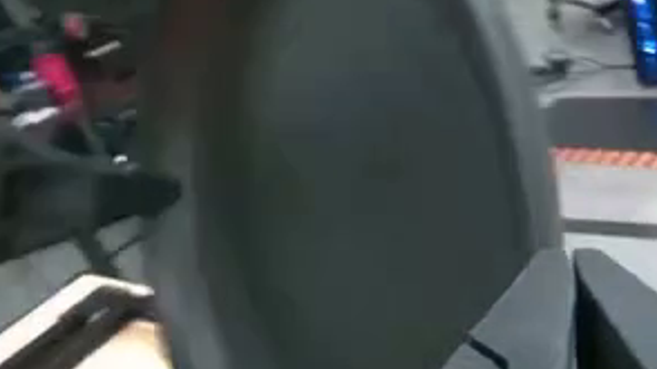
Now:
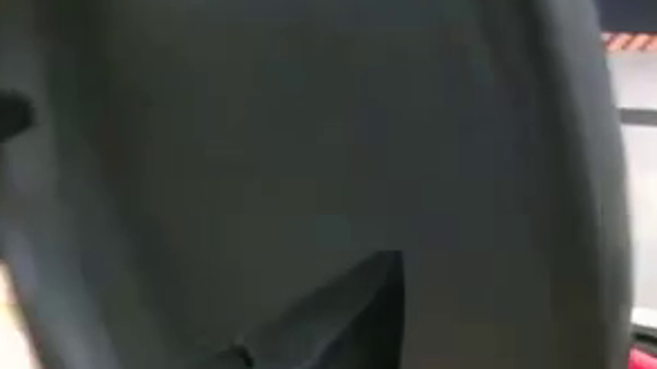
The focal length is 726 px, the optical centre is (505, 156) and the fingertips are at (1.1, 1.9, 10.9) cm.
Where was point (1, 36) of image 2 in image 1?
[168, 132]
